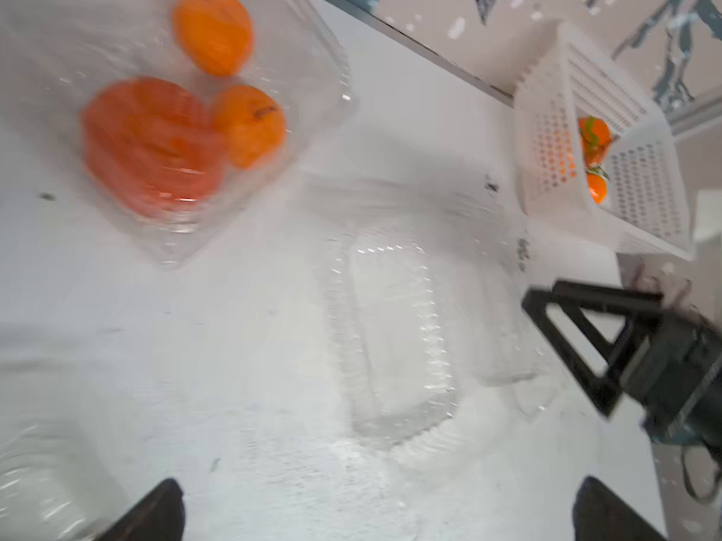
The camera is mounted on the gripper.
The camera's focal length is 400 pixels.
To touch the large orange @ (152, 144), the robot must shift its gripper 12.9 centimeters to the left, 4.5 centimeters up and 17.2 centimeters forward.
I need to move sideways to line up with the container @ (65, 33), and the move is 21.5 centimeters to the left.
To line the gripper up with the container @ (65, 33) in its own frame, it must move 10.1 centimeters up.
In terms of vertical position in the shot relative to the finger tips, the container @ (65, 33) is further up.
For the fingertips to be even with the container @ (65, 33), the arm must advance 25.2 centimeters.
